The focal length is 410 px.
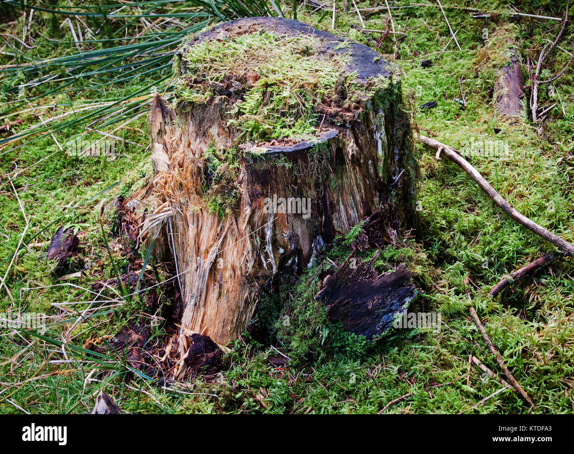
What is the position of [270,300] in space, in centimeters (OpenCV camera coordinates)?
(-10, 42, 233)

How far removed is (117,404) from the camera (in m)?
2.01

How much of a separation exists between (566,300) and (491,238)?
546 millimetres

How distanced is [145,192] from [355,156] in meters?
1.45

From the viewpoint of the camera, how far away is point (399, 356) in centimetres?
221

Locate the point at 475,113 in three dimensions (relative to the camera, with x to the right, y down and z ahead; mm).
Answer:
(1631, -981, 3514)

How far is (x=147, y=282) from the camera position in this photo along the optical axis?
8.53ft

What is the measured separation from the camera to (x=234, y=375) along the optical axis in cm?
217

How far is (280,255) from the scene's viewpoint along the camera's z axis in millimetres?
2238

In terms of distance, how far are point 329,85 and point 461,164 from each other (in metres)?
1.34

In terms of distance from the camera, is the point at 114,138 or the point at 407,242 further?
the point at 114,138

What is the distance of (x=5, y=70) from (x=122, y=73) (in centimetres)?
122

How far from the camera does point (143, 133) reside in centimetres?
384

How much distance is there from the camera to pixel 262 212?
6.93ft

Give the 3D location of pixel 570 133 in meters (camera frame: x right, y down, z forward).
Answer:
(2.27, -0.75, 3.25)

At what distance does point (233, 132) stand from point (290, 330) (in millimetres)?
1139

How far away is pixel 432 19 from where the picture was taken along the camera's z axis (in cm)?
425

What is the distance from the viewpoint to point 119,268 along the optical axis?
266 cm

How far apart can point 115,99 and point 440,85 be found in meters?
3.00

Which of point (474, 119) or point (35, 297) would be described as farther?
point (474, 119)
